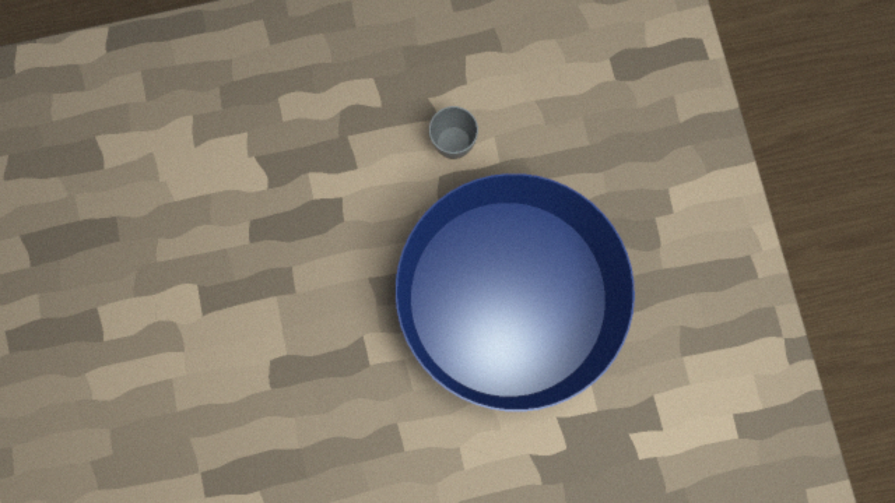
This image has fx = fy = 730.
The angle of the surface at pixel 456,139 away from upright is 90°.
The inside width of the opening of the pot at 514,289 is 23 centimeters.
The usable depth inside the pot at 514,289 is 9 centimeters.
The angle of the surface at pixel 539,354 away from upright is 90°.
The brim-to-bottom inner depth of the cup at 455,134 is 5 centimeters.
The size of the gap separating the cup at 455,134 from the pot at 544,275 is 4 centimeters.
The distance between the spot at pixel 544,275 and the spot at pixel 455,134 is 19 centimeters.
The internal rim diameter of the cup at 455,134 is 5 centimeters.
